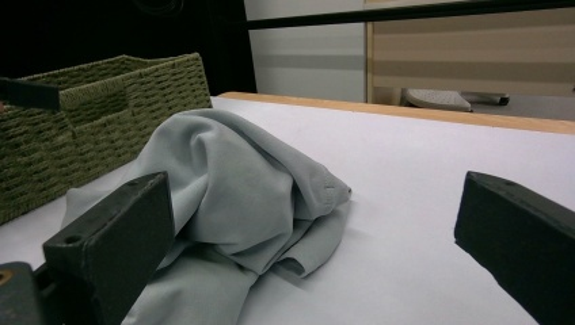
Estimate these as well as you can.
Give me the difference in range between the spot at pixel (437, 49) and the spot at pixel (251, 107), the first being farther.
740 mm.

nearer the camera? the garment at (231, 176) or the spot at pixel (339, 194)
The garment at (231, 176).

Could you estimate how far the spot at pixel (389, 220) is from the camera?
264 mm.

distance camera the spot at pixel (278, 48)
1749 mm.

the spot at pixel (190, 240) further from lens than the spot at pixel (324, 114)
No.

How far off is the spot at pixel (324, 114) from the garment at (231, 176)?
328 mm.

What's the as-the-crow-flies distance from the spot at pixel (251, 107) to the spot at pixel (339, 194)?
365 mm.

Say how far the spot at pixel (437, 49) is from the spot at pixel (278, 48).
860 mm.

